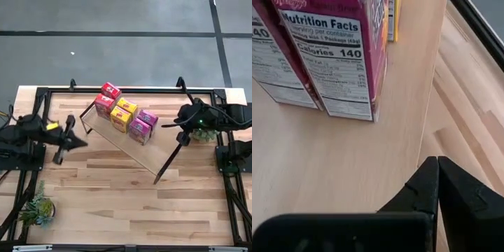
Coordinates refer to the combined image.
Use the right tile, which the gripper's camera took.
Prompt: What's the distance between the pink boxes near (330, 56) and point (278, 84)? Answer in a sentence.
Response: The estimated distance from point (278, 84) to the pink boxes near (330, 56) is 0.067 metres.

Prompt: Say the depth of the pink boxes near (330, 56). Answer in a sentence.
Response: The distance between the camera and the pink boxes near (330, 56) comes out to 0.128 metres.

Prompt: distance from camera to point (278, 84)? Answer in a sentence.
Response: In this image, the depth of point (278, 84) is roughly 0.177 metres.

Prompt: What's the depth to point (386, 186)? Answer in a sentence.
Response: The distance between the lens and point (386, 186) is 0.182 metres.

Prompt: Give the depth of point (264, 194) relative to the camera. Answer in a sentence.
Response: The distance from the camera to point (264, 194) is 0.180 metres.

Prompt: Range to point (276, 26)? Answer in a sentence.
Response: The depth of point (276, 26) is 0.124 metres.

Prompt: i need the depth for point (318, 132)
Answer in a sentence.
Response: The z-distance from the camera to point (318, 132) is 0.203 metres.

